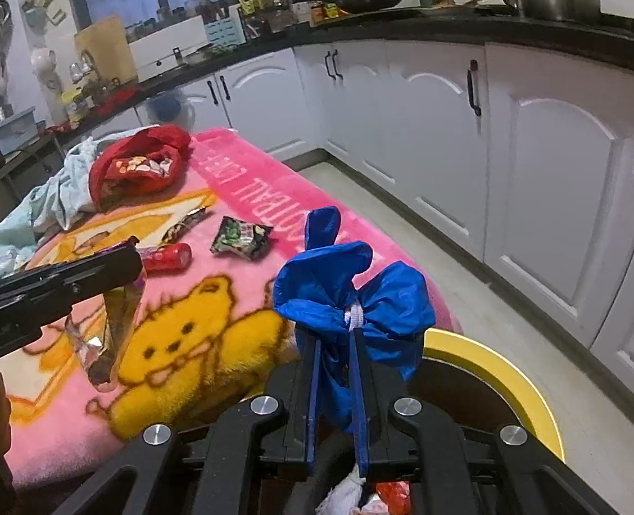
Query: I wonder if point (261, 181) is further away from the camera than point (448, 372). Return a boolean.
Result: True
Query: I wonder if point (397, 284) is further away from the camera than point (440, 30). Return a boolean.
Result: False
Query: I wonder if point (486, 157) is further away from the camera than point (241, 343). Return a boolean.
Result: True
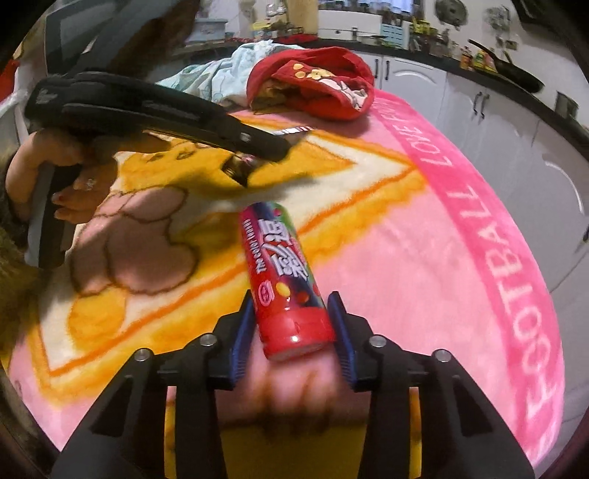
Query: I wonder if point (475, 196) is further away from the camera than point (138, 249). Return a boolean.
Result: True
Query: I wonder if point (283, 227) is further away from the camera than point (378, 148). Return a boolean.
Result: False
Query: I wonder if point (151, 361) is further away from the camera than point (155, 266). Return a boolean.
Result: False
